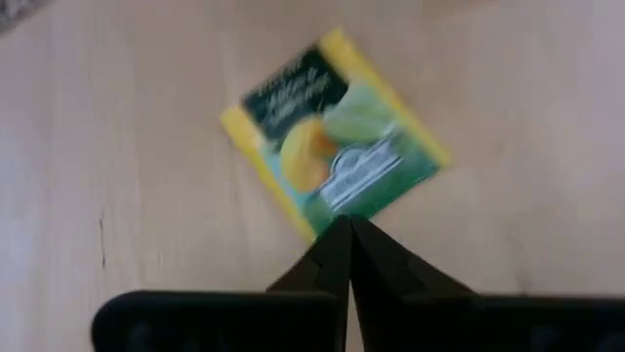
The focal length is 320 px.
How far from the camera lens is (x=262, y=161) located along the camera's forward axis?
137 millimetres

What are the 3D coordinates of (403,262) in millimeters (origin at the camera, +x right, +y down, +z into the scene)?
(20, 19, 72)

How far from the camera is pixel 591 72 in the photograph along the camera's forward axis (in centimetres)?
12.7

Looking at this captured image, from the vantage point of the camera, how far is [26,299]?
5.38 inches

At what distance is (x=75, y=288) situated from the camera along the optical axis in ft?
0.443

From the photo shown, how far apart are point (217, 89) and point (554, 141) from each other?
0.476 ft

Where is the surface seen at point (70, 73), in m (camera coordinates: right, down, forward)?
(-0.128, -0.055, 0.163)

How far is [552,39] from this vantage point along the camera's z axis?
13.2 cm

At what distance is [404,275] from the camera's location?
0.066 metres

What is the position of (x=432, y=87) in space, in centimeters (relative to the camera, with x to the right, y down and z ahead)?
(5.0, -3.9, 13.5)

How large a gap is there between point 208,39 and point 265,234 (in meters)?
0.101

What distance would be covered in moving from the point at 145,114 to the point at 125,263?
69mm

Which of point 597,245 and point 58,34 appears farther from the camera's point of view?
point 58,34

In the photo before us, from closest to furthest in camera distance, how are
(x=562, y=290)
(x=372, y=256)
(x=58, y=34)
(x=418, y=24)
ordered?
(x=372, y=256) → (x=562, y=290) → (x=418, y=24) → (x=58, y=34)

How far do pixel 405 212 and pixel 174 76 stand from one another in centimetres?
12.6

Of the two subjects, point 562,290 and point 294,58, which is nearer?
point 562,290

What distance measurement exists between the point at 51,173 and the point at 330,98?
138 mm

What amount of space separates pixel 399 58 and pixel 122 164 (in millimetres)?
136

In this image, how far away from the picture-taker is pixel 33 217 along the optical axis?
0.479 ft

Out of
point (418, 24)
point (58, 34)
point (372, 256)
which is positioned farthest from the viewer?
point (58, 34)

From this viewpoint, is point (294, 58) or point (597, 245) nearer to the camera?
point (597, 245)

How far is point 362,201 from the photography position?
5.00 inches

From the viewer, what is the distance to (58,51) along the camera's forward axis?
168mm
